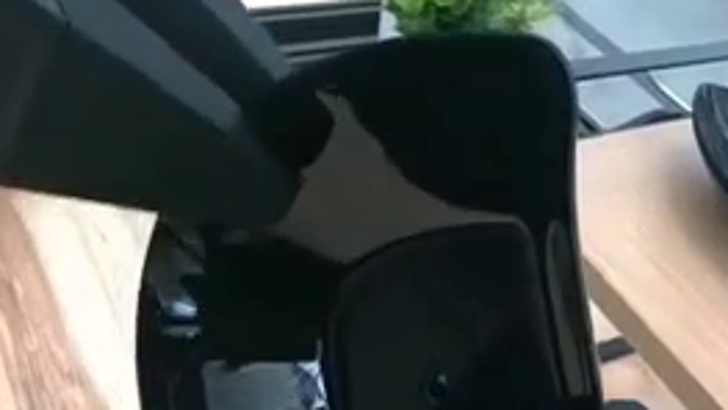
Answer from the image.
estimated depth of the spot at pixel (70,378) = 41.6cm
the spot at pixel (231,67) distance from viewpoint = 13.9cm
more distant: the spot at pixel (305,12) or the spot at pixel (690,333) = the spot at pixel (305,12)
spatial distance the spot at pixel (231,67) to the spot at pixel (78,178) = 2.7cm
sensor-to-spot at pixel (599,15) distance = 302.0cm
